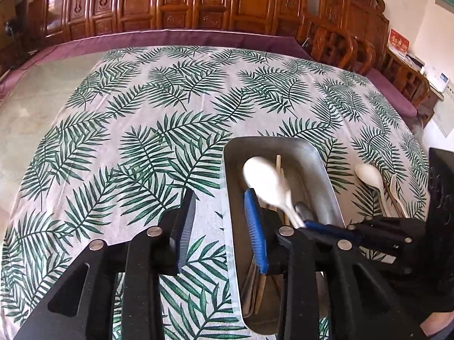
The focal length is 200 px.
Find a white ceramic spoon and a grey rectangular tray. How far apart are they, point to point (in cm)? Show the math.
White ceramic spoon: pixel (261, 175), depth ≈ 18.9 cm
Grey rectangular tray: pixel (303, 168), depth ≈ 25.3 cm
Difference across the image ≈ 7.4 cm
Depth difference = 25.3 - 18.9 = 6.4 cm
Straight-line distance = √(difference across the image² + depth difference²) = √(7.4² + 6.4²) = 9.8 cm
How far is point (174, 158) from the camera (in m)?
0.27
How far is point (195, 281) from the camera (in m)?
0.17
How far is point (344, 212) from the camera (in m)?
0.23
